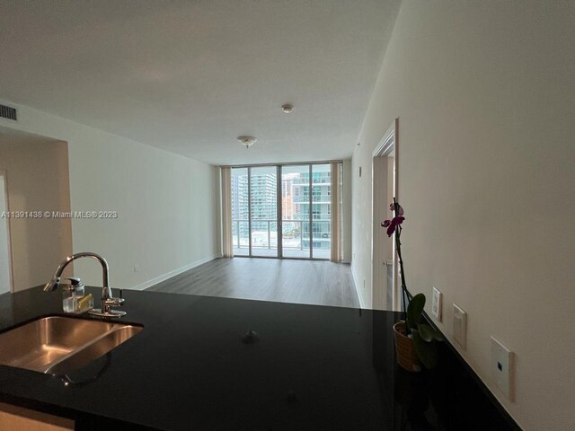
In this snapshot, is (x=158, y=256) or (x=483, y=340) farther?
(x=158, y=256)

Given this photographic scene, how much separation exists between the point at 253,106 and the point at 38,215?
328cm

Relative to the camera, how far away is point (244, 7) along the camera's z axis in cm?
138

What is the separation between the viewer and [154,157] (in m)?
4.60

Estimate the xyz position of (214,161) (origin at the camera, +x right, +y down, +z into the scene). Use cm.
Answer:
(-182, -135, 612)

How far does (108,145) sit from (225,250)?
3966 millimetres

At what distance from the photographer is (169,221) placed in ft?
16.4

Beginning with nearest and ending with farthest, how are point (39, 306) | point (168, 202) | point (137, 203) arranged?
point (39, 306) < point (137, 203) < point (168, 202)

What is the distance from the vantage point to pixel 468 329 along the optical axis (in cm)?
76

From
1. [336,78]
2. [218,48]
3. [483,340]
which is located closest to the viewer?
[483,340]

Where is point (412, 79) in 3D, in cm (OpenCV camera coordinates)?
(62, -67, 121)

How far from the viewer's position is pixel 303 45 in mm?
1707

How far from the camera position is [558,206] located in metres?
0.45

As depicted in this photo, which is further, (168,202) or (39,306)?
(168,202)

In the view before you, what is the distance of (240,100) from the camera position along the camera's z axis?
256 centimetres

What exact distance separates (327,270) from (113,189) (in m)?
4.25

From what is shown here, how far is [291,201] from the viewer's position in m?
6.71

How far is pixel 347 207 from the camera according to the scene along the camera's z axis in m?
6.25

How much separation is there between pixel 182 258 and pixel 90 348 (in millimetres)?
4482

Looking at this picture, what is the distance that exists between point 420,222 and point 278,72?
166 cm

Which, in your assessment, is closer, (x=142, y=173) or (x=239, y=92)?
(x=239, y=92)

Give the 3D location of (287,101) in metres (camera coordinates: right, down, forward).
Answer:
(0.00, -1.21, 2.61)

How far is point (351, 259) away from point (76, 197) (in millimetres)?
5193
